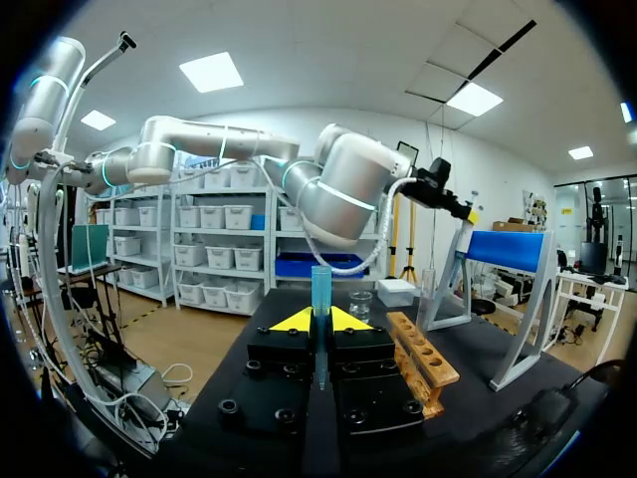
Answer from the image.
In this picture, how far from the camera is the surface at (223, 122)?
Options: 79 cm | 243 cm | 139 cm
243 cm
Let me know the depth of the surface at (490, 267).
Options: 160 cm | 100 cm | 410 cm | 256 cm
256 cm
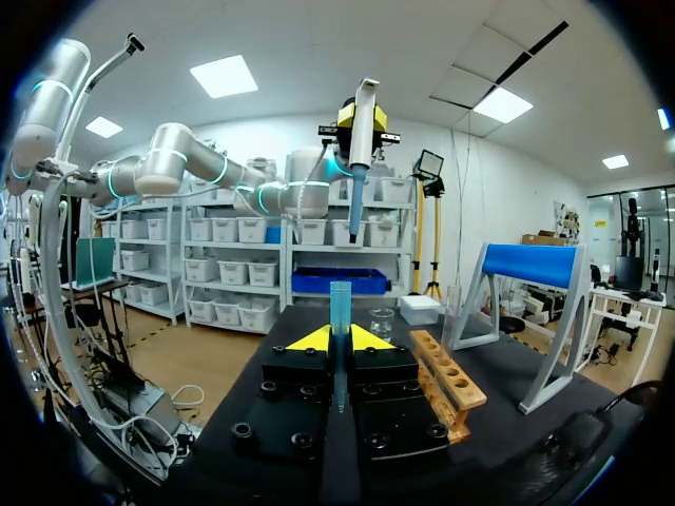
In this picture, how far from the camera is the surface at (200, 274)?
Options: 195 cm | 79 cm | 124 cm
195 cm
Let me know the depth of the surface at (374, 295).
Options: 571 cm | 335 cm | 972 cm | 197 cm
197 cm
